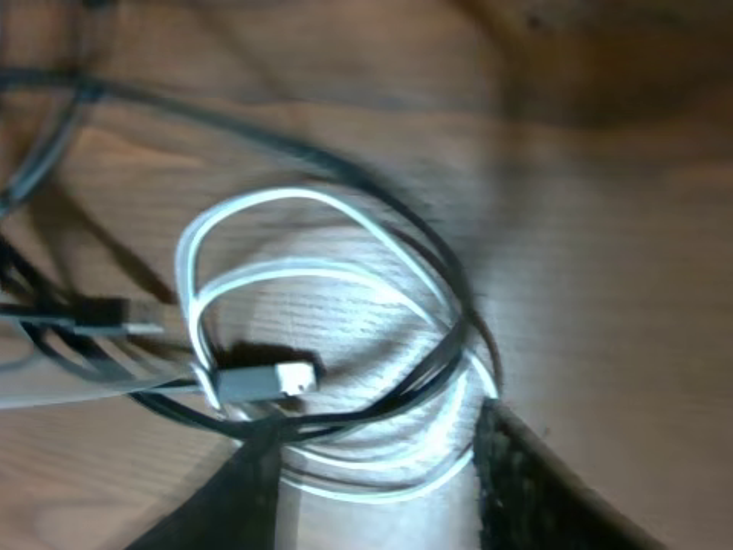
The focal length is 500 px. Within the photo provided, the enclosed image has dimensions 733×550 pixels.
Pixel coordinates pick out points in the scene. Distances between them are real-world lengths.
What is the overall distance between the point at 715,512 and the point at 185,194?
8.30 inches

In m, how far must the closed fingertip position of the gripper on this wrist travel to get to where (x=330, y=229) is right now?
0.08

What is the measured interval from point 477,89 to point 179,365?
15.8 cm

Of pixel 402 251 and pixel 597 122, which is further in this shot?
pixel 402 251

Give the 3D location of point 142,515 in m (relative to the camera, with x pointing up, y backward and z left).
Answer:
(-0.128, -0.262, 0.118)

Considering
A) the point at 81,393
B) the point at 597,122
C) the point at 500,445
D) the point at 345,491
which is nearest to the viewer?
the point at 500,445

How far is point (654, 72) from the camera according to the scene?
0.393 feet

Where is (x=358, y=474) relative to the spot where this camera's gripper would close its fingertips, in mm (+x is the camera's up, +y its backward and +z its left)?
(-48, -110, 4)

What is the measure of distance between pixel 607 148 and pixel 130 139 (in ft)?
0.49

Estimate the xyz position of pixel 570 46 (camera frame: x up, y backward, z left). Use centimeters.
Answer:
(5.7, -12.2, -5.1)

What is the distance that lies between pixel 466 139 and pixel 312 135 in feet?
0.15

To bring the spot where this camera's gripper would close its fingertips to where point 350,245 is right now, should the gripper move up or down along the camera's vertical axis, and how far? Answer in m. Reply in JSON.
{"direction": "up", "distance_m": 0.044}

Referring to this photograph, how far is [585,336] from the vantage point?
0.501 ft

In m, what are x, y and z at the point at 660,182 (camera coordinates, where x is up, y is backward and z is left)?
(0.024, -0.129, -0.078)

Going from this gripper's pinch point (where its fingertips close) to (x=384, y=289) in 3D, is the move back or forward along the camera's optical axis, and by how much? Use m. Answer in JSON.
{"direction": "forward", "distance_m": 0.071}

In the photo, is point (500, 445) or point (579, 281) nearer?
point (500, 445)

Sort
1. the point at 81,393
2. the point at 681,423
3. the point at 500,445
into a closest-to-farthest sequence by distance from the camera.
the point at 500,445
the point at 681,423
the point at 81,393

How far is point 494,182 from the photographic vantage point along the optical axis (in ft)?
0.46

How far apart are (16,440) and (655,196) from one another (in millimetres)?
319

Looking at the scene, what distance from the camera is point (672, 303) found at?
14.1 centimetres

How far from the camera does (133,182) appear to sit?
17.6 cm

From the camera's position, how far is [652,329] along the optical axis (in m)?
0.15

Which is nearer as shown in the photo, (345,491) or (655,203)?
(655,203)

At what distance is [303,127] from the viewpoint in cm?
15.1

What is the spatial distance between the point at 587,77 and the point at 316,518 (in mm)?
204

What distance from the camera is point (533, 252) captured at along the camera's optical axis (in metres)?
0.15

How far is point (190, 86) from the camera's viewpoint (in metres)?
0.15
